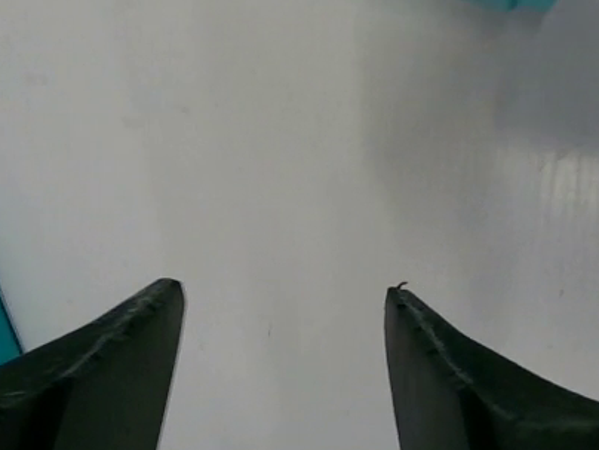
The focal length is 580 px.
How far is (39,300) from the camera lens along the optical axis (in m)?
0.398

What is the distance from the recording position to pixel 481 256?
0.697ft

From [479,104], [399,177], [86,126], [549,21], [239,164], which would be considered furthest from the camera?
[86,126]

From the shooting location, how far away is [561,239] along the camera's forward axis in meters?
0.195

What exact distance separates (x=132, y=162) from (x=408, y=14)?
0.519ft

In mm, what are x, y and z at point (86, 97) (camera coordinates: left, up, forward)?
(104, 62, 285)

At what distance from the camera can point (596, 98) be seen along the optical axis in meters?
0.171

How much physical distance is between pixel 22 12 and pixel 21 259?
0.169 metres

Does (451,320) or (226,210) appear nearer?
(451,320)

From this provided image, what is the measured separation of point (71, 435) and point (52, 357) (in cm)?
1.8

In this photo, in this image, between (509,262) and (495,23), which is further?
(509,262)

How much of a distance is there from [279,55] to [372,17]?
0.134ft

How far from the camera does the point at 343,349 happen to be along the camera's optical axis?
0.269m

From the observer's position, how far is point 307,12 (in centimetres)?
20.6

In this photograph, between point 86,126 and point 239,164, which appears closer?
point 239,164

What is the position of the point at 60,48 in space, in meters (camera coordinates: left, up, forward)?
(0.114, 0.084, 0.280)

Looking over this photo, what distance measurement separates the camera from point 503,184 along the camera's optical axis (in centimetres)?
19.7

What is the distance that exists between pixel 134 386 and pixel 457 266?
142 millimetres

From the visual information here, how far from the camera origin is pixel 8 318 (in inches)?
17.08

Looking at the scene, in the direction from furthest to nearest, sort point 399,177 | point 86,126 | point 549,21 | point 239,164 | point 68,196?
point 68,196, point 86,126, point 239,164, point 399,177, point 549,21

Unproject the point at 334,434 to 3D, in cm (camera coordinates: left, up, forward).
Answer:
(-1.8, -10.8, 29.9)

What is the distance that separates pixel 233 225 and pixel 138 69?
0.081m

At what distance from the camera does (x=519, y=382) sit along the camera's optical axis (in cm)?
8.6
